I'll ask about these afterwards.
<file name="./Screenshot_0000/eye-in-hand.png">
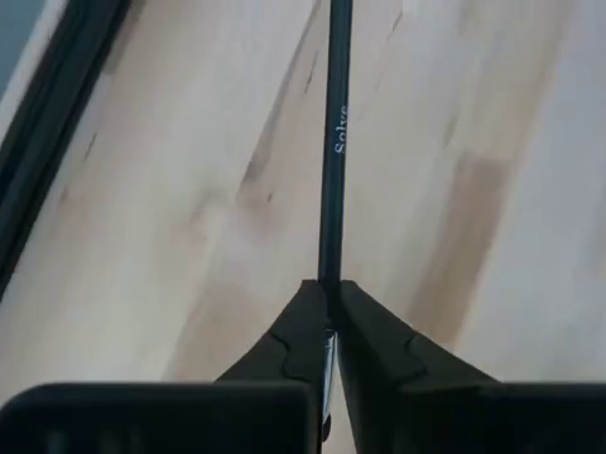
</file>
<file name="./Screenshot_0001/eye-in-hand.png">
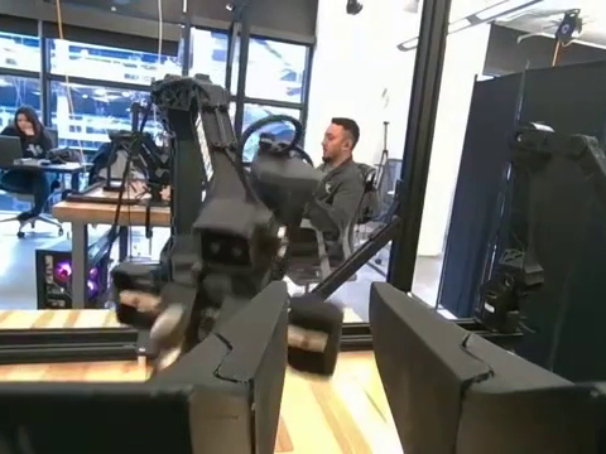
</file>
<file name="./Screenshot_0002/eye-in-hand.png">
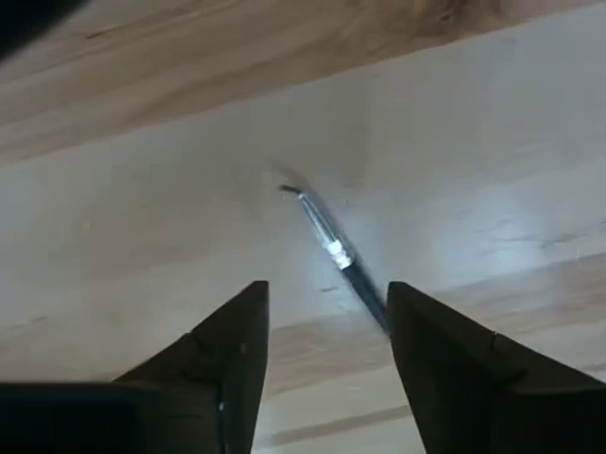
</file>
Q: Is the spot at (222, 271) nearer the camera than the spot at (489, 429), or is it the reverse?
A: spot at (489, 429)
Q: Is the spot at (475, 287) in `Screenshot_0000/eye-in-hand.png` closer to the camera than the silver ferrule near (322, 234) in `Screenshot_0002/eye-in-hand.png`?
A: No
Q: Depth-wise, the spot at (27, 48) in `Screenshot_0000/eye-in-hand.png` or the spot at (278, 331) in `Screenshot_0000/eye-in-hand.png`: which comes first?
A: spot at (278, 331) in `Screenshot_0000/eye-in-hand.png`
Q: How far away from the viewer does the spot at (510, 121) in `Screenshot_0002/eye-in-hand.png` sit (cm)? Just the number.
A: 10.6
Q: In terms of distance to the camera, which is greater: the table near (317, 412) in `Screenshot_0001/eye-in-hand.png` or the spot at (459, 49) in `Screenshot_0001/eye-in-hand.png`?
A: spot at (459, 49) in `Screenshot_0001/eye-in-hand.png`
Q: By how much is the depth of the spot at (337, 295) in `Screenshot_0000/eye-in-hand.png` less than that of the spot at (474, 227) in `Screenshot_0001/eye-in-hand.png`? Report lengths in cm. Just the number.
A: 280.0
